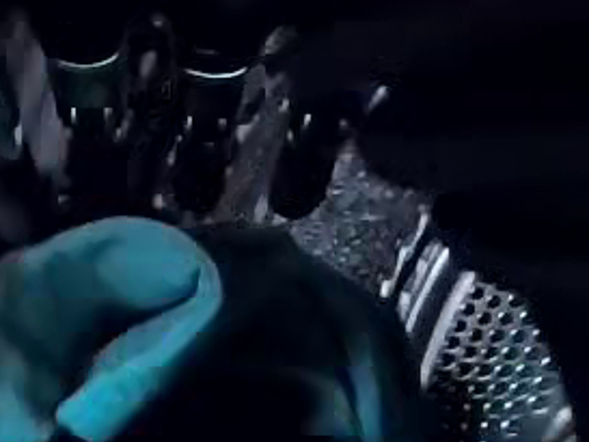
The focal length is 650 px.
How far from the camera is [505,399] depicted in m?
0.505

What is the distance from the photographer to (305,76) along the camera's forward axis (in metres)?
0.073

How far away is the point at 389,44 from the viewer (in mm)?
61

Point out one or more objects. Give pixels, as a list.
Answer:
- crumpled teal cloth (100, 326)

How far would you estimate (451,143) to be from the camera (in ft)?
0.192

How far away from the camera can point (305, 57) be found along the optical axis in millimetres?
70
